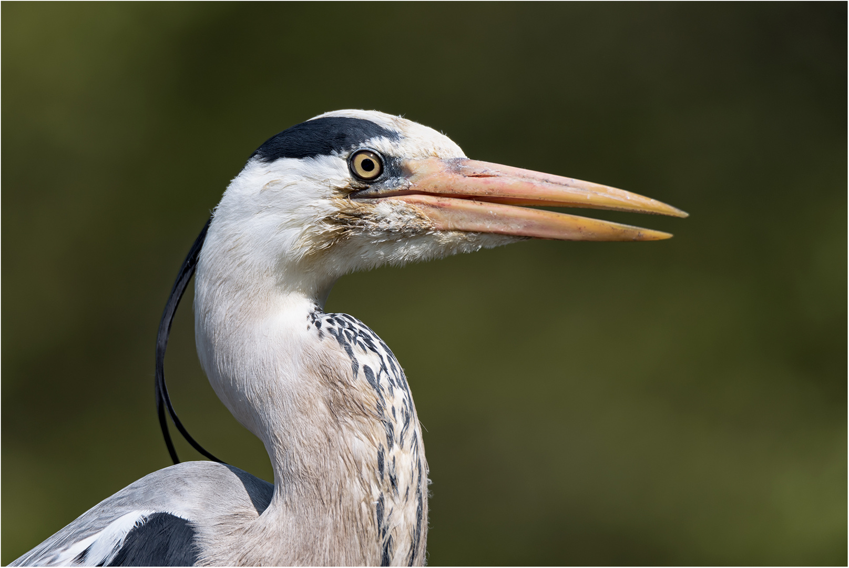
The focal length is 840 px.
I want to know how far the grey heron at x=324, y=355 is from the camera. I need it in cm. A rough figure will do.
Depth: 41 centimeters.
